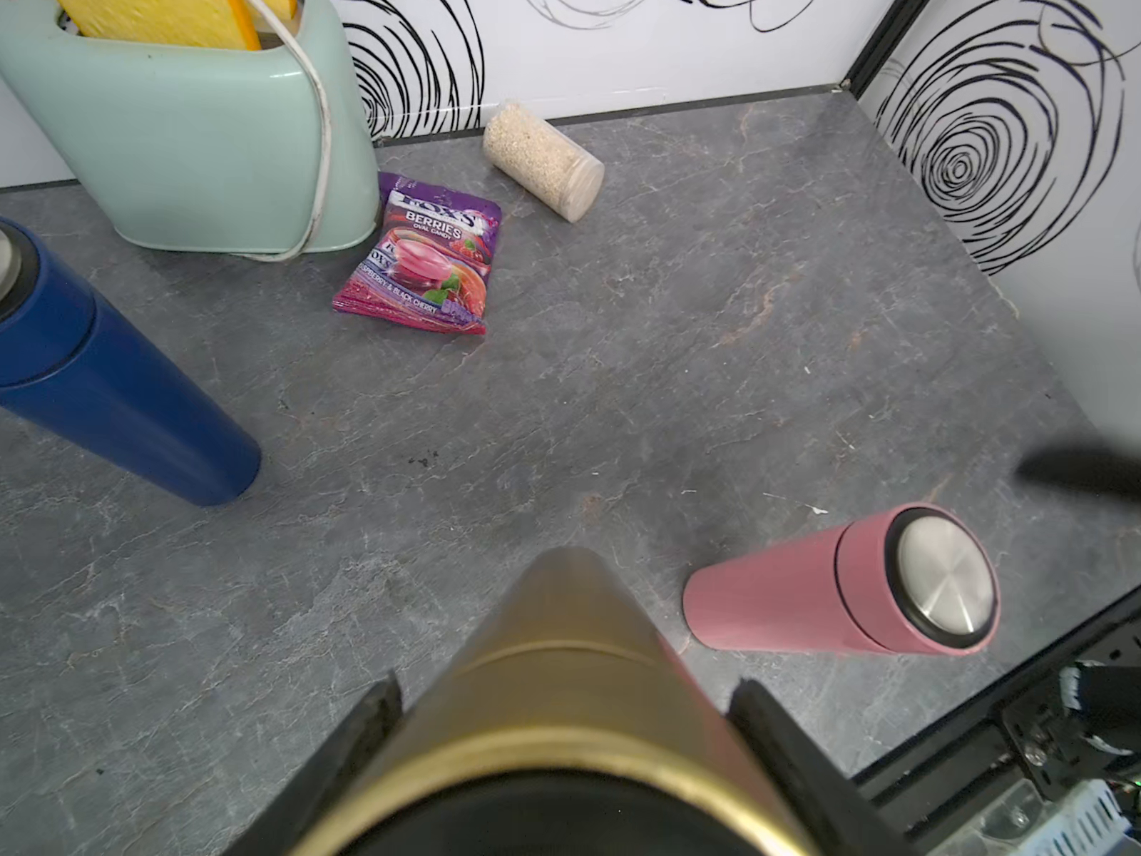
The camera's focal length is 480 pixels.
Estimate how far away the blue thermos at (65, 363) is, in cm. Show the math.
Physical size ≈ 6.5 cm
Endpoints: (36, 424), (100, 293)
Apparent size = √((100 - 36)² + (424 - 293)²) = 146 px
Distance from the camera = focal length × physical size / apparent size = 480 × 6.5 / 146 = 21.4 cm
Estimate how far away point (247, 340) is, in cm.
43.1
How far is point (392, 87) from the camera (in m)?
0.528
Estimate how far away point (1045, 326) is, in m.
0.641
